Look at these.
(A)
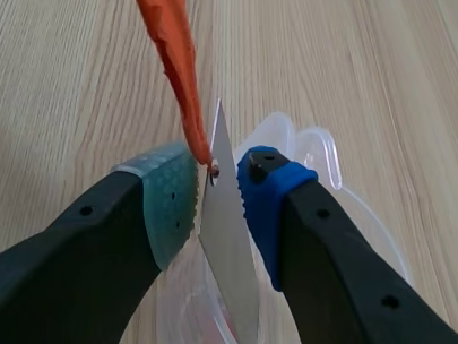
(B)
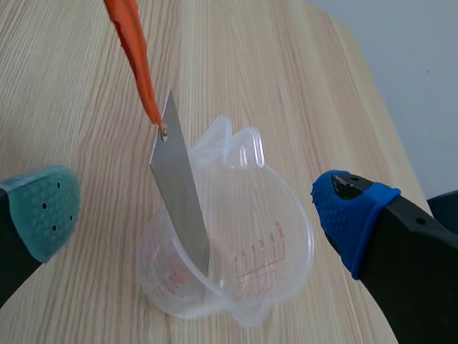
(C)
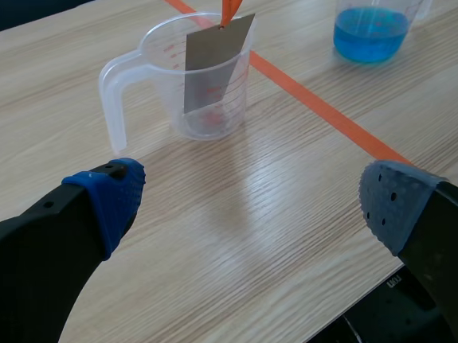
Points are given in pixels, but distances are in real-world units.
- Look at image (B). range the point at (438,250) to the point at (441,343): 2.0 cm.
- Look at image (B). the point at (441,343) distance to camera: 7.1 cm.
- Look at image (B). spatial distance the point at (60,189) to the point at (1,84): 19.5 cm.
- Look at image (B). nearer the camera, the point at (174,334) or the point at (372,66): The point at (174,334).
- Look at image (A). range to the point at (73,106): 25.5 cm.
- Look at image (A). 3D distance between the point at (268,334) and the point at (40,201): 13.6 cm.
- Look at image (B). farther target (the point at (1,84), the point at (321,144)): The point at (321,144).
